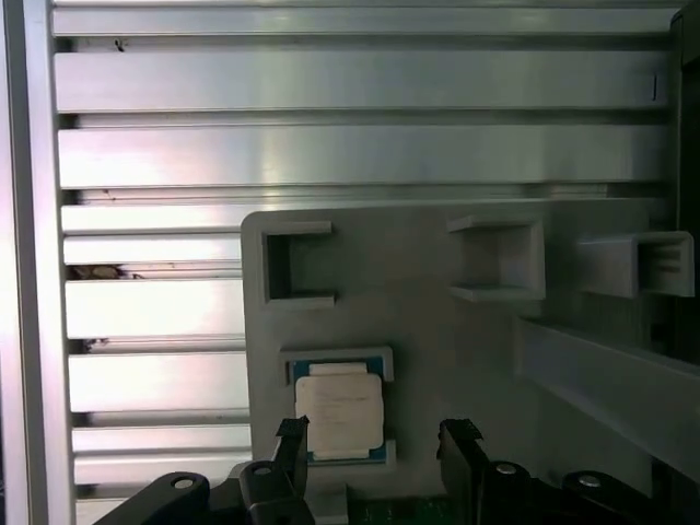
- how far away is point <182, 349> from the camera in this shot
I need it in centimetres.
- 23.2 cm from the camera.
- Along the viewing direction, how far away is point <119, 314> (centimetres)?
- About 23.0 cm from the camera.
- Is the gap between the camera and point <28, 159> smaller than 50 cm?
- Yes.
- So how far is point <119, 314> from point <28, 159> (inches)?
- Just about 3.7 in.
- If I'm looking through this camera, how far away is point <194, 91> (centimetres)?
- It's roughly 22.6 cm from the lens.
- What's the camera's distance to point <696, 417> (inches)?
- Its depth is about 4.3 in.
